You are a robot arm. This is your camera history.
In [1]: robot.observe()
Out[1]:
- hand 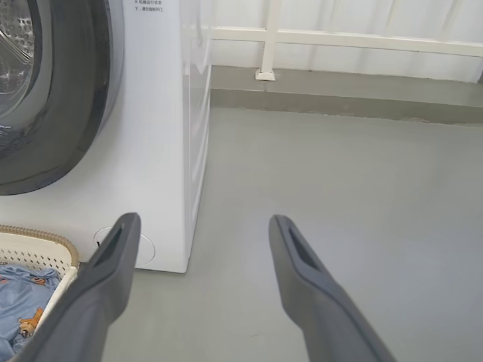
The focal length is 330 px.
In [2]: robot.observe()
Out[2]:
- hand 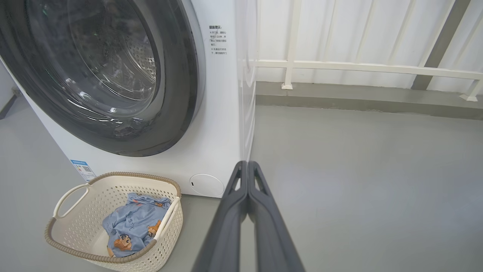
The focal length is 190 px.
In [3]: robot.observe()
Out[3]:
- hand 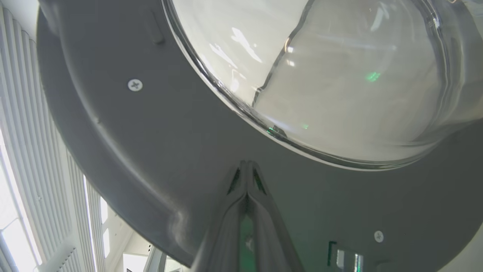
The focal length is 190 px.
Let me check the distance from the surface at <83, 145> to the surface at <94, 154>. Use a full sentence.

The direct distance between the surface at <83, 145> and the surface at <94, 154> works out to 0.3 inches.

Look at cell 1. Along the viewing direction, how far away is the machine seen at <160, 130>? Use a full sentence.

The machine seen at <160, 130> has a depth from the camera of 15.6 inches.

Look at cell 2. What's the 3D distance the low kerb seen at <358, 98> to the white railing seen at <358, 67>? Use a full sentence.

The straight-line distance between the low kerb seen at <358, 98> and the white railing seen at <358, 67> is 7.2 inches.

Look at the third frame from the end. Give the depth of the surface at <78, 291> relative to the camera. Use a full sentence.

The picture puts the surface at <78, 291> at a depth of 2.7 inches.

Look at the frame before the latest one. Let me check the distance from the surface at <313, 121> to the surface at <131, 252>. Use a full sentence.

Going straight from the surface at <313, 121> to the surface at <131, 252> covers 36.7 inches.

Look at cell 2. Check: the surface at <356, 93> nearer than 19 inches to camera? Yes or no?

no

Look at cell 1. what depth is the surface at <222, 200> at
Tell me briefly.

The camera depth at the surface at <222, 200> is 30.7 inches.

